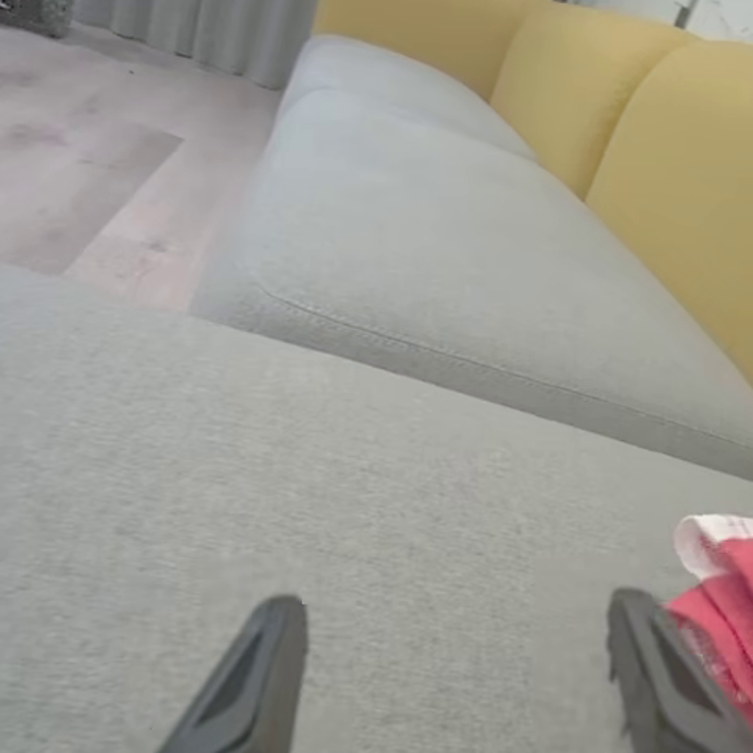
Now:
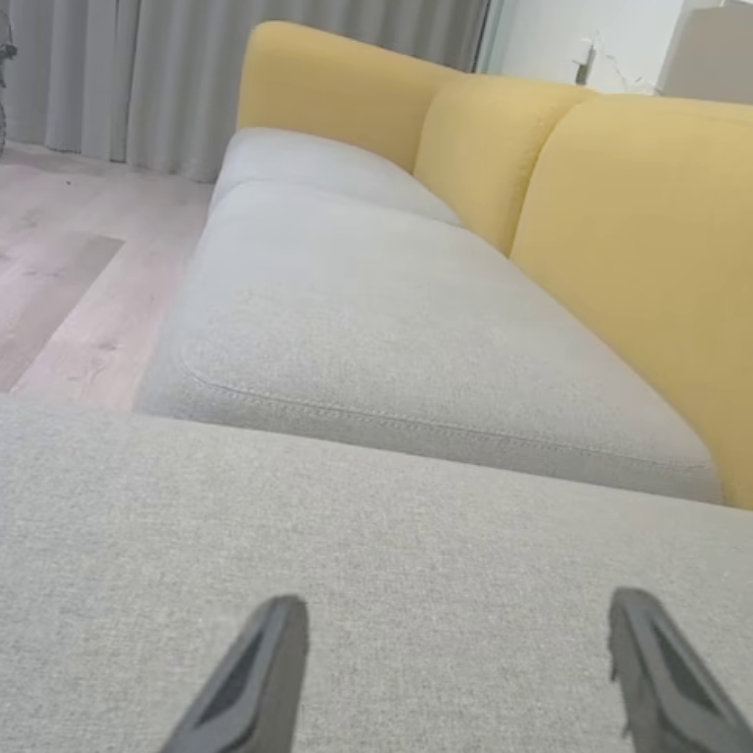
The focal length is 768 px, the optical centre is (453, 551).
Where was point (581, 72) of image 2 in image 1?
[682, 15]
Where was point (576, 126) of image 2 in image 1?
[676, 71]
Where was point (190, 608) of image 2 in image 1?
[257, 545]
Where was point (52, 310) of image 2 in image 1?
[104, 202]
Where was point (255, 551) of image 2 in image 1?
[329, 489]
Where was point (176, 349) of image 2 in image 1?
[240, 256]
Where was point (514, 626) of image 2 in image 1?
[605, 609]
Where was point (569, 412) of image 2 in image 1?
[647, 375]
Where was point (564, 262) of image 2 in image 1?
[645, 215]
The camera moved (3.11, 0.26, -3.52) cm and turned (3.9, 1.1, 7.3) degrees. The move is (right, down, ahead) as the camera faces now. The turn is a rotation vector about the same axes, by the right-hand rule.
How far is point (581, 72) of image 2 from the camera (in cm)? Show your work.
Match in image 1: (682, 15)
Lens distortion: too large to triangulate
Estimated depth ≈ 217.8 cm
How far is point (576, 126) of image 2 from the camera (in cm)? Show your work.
Match in image 1: (676, 71)
Lens distortion: too large to triangulate
Estimated depth ≈ 138.4 cm
